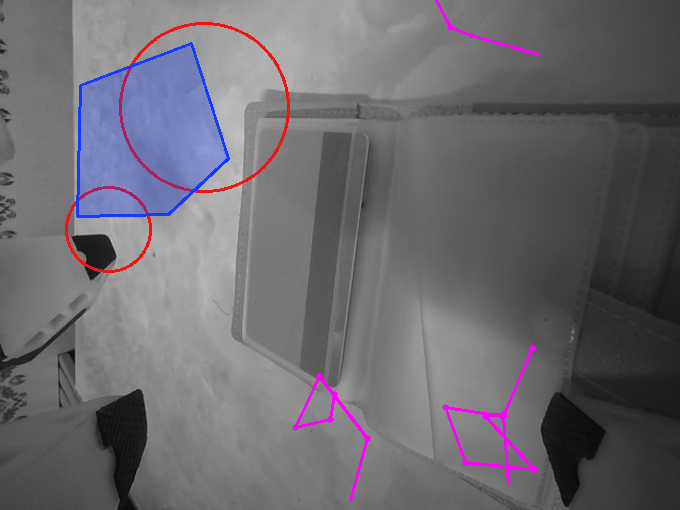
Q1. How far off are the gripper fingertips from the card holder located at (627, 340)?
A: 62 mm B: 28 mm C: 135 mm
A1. A

